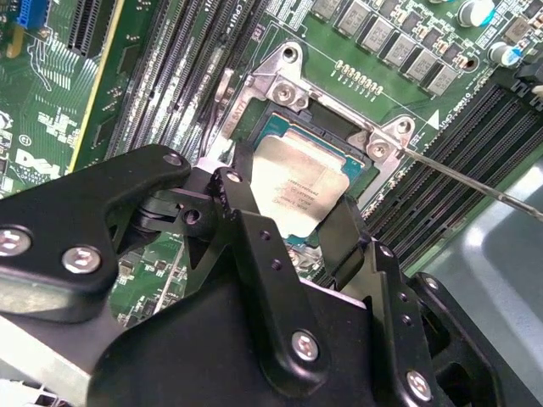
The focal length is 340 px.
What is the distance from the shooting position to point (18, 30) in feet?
0.382

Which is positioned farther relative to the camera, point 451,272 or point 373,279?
point 451,272

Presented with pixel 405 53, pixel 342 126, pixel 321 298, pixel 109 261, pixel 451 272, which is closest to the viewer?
pixel 109 261

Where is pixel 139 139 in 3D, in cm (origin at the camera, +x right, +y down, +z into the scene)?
(-5.6, -2.7, 14.4)

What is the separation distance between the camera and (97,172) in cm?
8.3

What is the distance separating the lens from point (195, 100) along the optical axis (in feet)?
0.446

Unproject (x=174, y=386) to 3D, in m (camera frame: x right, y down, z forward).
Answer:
(-0.015, 0.029, 0.052)

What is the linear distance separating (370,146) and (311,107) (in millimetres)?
30

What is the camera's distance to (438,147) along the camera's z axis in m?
0.143

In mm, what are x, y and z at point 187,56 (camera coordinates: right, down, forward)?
(-32, -56, 127)

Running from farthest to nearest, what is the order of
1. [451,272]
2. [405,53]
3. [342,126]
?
[451,272], [342,126], [405,53]

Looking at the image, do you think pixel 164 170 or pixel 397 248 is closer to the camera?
pixel 164 170

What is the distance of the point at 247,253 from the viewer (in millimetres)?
78

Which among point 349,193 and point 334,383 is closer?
point 334,383

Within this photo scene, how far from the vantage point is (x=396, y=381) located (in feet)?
0.215

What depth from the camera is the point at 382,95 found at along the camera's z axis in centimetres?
13.5

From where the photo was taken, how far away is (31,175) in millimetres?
157

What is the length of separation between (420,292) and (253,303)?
6.7 centimetres

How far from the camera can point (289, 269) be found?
7.9cm

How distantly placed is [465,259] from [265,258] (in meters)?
0.132

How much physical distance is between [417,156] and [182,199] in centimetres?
9.2

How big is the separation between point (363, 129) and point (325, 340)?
0.095 meters

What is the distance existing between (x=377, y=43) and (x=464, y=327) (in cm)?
9.8
